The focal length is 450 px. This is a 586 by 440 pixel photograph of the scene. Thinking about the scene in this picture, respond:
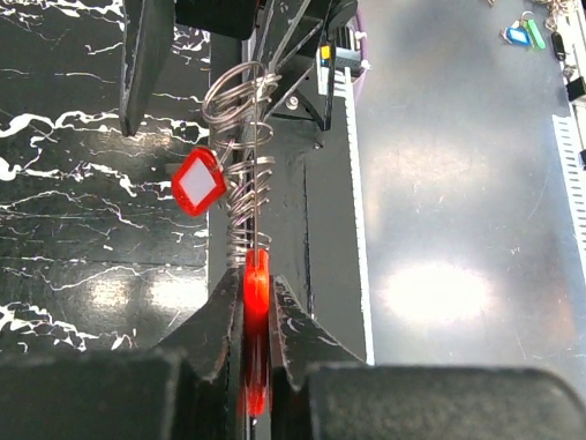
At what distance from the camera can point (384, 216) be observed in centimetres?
51.1

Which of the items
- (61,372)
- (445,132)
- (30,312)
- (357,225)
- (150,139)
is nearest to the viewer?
(61,372)

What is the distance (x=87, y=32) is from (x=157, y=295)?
26.8 centimetres

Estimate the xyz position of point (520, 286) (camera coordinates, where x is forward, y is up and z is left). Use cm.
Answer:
(56.5, -8.2, -27.9)

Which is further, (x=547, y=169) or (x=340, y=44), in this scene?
(x=547, y=169)

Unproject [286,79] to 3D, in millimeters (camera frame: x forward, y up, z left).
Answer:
(218, 68, 3)

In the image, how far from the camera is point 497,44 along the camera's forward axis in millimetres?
671

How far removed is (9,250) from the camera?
0.357m

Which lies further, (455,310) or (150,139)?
(455,310)

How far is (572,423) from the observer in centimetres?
3.4

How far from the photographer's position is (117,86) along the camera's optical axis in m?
0.430

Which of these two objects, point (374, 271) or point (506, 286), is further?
point (506, 286)

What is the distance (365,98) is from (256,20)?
342 mm

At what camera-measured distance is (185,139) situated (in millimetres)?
444

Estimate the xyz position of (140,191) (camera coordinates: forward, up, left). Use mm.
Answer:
(413, 27, 143)

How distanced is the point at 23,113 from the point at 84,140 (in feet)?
0.185

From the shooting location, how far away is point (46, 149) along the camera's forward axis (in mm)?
389

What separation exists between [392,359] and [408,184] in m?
0.201

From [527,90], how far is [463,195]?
0.230 m

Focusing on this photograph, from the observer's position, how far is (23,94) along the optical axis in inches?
15.46

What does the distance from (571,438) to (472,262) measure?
54.7 cm

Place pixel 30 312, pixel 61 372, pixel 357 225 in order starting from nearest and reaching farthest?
pixel 61 372 < pixel 30 312 < pixel 357 225

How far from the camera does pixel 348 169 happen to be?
1.665ft
